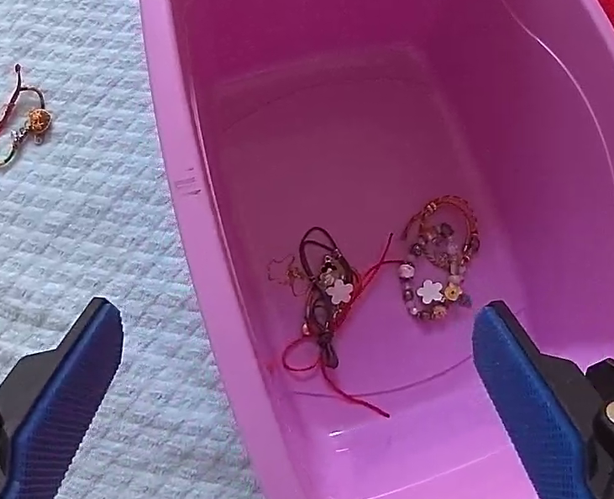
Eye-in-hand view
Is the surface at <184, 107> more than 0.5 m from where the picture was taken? No.
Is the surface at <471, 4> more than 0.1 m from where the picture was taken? Yes.
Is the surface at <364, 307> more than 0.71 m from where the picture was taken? No.
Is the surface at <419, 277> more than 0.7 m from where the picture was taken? No.
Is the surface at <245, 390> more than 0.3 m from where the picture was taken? No.
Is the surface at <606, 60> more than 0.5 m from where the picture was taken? No.
